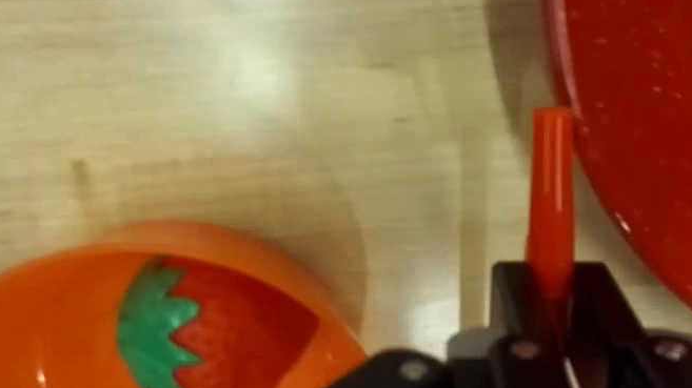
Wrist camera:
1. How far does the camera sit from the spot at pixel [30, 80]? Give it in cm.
20.3 cm.
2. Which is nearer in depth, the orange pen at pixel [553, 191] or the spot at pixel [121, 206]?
The orange pen at pixel [553, 191].
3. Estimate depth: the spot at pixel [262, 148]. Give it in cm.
20.8 cm.
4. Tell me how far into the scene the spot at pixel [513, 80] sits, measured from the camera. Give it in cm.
20.1 cm.
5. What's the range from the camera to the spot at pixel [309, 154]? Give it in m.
0.208 m.
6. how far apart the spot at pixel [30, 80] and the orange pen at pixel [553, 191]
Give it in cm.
13.3 cm.
